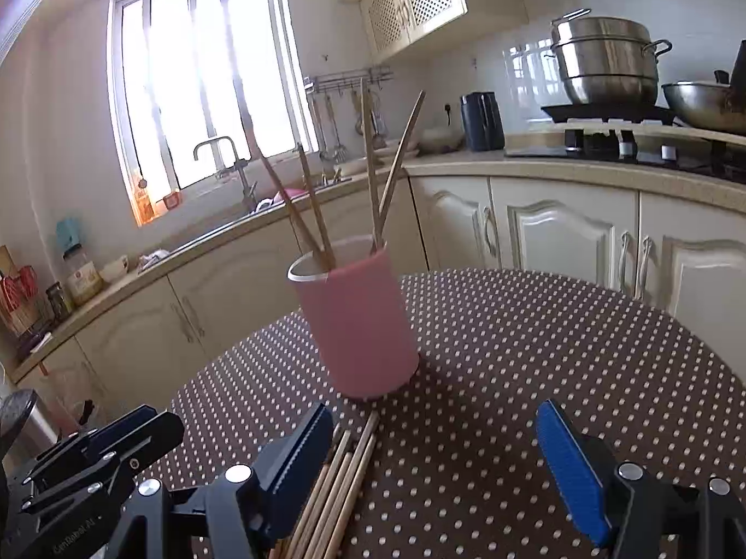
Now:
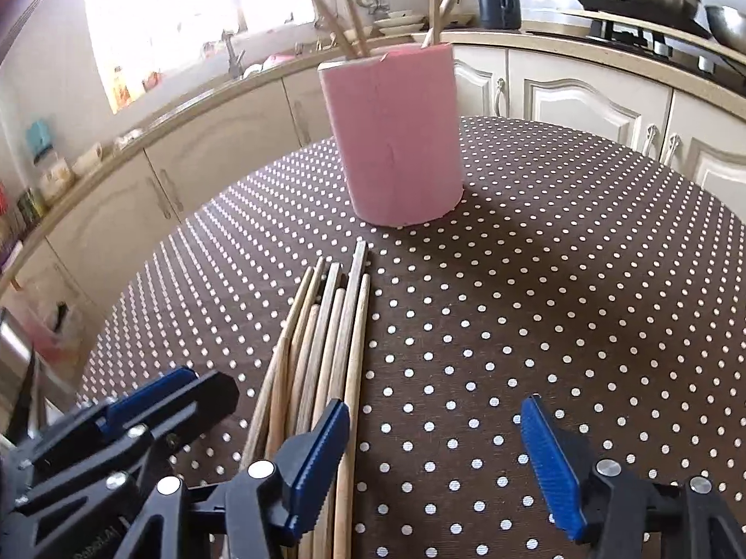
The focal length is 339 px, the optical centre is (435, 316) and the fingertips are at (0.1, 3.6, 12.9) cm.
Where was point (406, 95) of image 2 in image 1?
[354, 303]
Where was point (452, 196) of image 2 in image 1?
[407, 369]
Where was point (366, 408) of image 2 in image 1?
[352, 540]
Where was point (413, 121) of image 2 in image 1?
[363, 321]
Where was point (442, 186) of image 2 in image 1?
[396, 365]
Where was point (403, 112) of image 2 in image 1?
[354, 315]
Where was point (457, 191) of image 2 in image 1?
[413, 362]
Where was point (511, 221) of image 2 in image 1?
[464, 395]
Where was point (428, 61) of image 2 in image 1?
[367, 273]
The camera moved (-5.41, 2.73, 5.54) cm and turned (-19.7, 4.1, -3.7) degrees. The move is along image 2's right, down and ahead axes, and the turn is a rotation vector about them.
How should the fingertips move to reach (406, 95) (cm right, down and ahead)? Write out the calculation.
In image 1: (354, 303)
Lens distortion: large, but it has little effect on this depth
Corrected for the turn = (354, 303) rotated by (19.7, -4.1, 3.7) degrees = (325, 171)
Disparity in x = 325 - 406 = -81 px
Pixels from centre = 325 - 435 = -110 px
Depth = (focal length · move right - pixels from centre · move ahead) / disparity = (339 · (-5.41) - (-110) · 5.54) / (-81) = (-1833.99 - (-609.4)) / (-81) = -1224.59 / (-81) = 15.1 cm
Right of the camera ≈ -1.5 cm
Down from the camera ≈ -11.7 cm
Offset = (right, down, depth) - fingertips = (-1.5, -11.7, 15.1) - (0.1, 3.6, 12.9) = (-1.6, -15.3, 2.2) cm
Between the fingers? no
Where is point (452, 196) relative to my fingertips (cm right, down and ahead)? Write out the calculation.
In image 1: (407, 369)
Lens distortion: small
Corrected for the turn = (407, 369) rotated by (19.7, -4.1, 3.7) degrees = (382, 248)
Disparity in x = 382 - 452 = -70 px
Pixels from centre = 382 - 435 = -53 px
Depth = (focal length · move right - pixels from centre · move ahead) / disparity = (339 · (-5.41) - (-53) · 5.54) / (-70) = (-1833.99 - (-293.62)) / (-70) = -1540.37 / (-70) = 22.0 cm
Right of the camera ≈ 1.2 cm
Down from the camera ≈ -8.1 cm
Offset = (right, down, depth) - fingertips = (1.2, -8.1, 22.0) - (0.1, 3.6, 12.9) = (1.1, -11.7, 9.1) cm
Between the fingers? no
